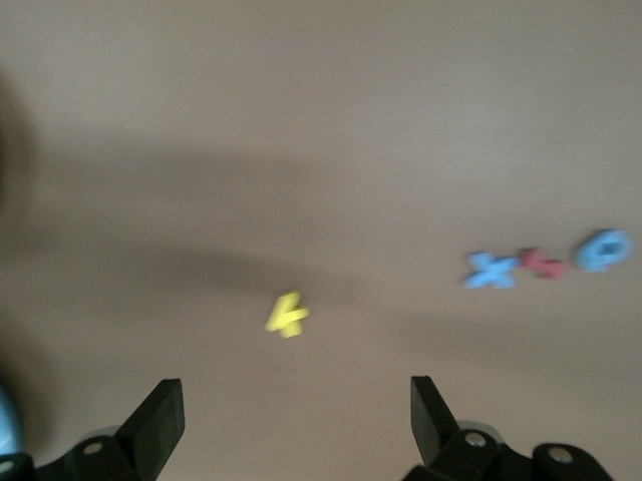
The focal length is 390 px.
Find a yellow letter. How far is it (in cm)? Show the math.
Position in the image: (288, 315)
Edges: (273, 307), (301, 319)
Size in the image = √((301 − 273)² + (319 − 307)²) = 30 px
True size ≈ 2.5 cm
Depth = focal length × true size / size in the image = 390 × 2.5 / 30 = 32.5 cm
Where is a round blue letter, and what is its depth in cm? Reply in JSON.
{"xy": [605, 251], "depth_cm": 30.0}
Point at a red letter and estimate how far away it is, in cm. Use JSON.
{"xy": [545, 265], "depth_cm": 30.5}
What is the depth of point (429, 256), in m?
0.308
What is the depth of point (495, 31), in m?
0.270
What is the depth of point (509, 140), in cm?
28.7
